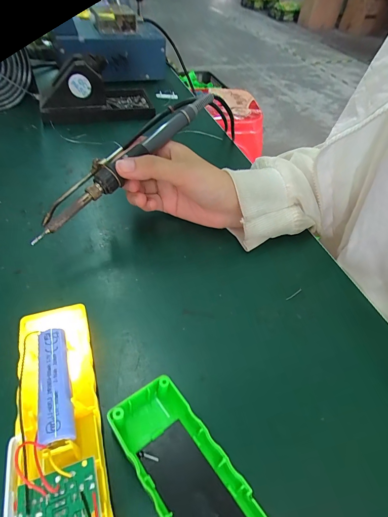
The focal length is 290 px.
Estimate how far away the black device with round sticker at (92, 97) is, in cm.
42.1
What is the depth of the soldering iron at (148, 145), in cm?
25.6
